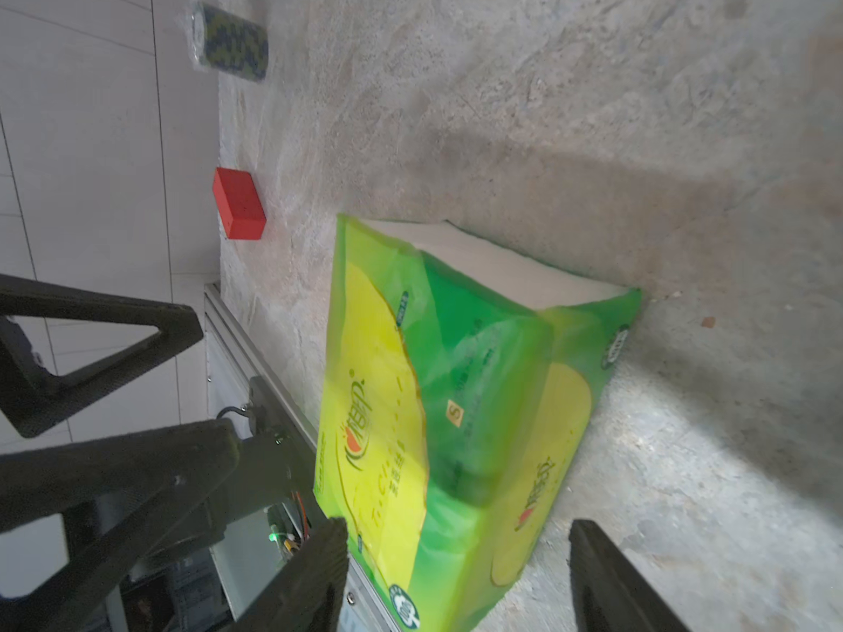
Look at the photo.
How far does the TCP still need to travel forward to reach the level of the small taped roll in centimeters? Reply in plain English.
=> Estimated 29.6 cm.
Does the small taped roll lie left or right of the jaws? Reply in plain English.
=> Should be left.
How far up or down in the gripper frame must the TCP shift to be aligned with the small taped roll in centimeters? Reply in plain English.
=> 15.1 cm up relative to the gripper axis.
